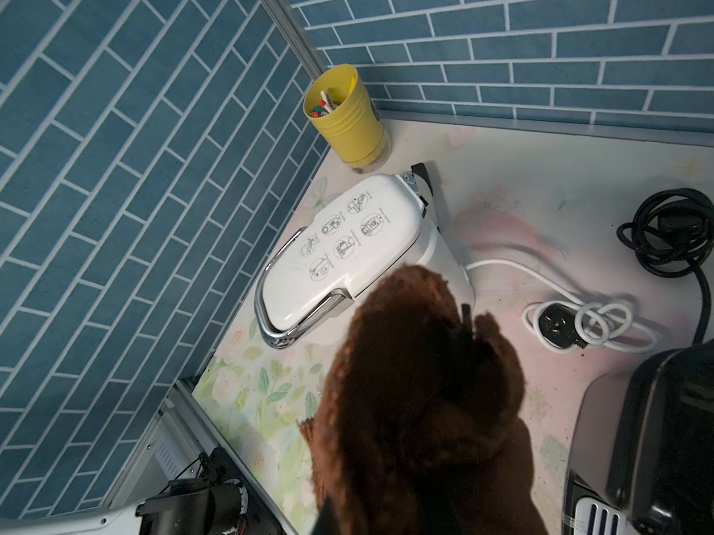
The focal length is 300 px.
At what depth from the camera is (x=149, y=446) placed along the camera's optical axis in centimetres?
67.6

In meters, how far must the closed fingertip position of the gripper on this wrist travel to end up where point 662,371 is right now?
0.174

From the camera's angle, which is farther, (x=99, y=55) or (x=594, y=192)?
(x=99, y=55)

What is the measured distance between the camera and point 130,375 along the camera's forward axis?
2.084ft

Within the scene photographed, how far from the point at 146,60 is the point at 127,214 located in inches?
9.18

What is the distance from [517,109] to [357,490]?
63.9cm

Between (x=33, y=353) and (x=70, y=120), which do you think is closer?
(x=70, y=120)

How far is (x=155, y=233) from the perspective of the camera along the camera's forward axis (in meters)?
0.592

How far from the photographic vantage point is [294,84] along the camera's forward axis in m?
0.706

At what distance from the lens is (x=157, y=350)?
0.658 m

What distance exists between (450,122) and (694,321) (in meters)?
0.484

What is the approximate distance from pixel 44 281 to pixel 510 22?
784 millimetres

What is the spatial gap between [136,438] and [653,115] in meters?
1.102

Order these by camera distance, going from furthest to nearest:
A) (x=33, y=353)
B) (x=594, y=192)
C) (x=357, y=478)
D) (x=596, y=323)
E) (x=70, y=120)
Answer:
1. (x=33, y=353)
2. (x=70, y=120)
3. (x=594, y=192)
4. (x=596, y=323)
5. (x=357, y=478)

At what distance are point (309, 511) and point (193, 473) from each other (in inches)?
9.36

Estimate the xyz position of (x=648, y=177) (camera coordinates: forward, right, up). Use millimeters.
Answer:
(393, 408, 118)

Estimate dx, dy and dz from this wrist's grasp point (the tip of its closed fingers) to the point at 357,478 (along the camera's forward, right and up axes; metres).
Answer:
(-0.027, -0.008, 0.010)

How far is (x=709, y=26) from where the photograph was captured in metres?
0.311

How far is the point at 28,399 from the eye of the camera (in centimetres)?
53.2

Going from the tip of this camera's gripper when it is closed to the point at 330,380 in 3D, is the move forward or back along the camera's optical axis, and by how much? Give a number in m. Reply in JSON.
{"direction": "back", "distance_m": 0.018}

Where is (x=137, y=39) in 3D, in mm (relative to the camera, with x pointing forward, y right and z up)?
(503, -336, 328)

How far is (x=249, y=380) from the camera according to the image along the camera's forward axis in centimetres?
60.1

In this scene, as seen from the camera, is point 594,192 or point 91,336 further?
point 91,336

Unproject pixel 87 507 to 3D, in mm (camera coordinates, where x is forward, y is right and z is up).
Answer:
(651, -555, -463)

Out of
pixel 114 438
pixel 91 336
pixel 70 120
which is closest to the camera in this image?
pixel 70 120

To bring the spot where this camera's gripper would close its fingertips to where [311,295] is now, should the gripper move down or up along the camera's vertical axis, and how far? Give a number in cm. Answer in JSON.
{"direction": "up", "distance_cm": 2.8}

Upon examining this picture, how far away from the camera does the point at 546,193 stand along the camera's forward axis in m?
0.456
